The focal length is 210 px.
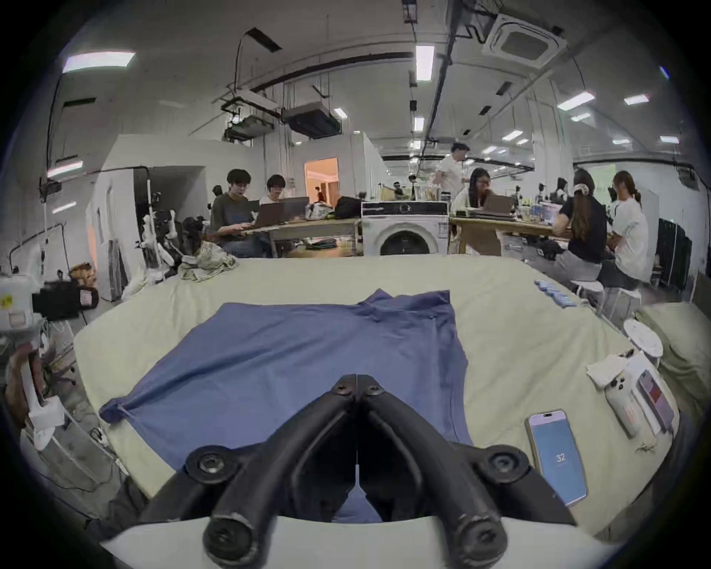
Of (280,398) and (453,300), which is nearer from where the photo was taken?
(280,398)

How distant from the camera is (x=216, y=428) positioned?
0.204m

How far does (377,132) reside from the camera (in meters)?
6.624

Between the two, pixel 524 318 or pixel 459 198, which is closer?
pixel 524 318

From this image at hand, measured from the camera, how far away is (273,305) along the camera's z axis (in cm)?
55.4

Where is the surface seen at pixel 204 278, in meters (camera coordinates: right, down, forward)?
(-0.738, -0.033, 0.857)

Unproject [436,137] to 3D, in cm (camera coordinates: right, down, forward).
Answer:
(310.9, -562.7, 639.4)

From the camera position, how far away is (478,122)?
5628 mm

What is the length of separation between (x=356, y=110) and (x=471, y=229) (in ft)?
25.747

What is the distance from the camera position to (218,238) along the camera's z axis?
5.465 feet

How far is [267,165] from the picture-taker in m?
5.391

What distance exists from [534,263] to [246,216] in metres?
4.024

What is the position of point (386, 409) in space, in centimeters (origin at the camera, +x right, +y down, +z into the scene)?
(1.3, 5.1, 7.7)

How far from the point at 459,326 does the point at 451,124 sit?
9.015m

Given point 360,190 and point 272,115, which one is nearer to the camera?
point 272,115

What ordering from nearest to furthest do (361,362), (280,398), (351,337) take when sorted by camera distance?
(280,398)
(361,362)
(351,337)

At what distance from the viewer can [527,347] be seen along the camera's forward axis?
1.024ft

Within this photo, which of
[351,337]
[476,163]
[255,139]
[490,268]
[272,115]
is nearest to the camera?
[351,337]

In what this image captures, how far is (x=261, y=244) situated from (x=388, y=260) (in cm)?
130.2

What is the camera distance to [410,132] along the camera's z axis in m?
6.458

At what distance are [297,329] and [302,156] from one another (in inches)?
270.03

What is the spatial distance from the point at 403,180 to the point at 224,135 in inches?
253.46

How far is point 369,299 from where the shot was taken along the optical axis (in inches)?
19.25
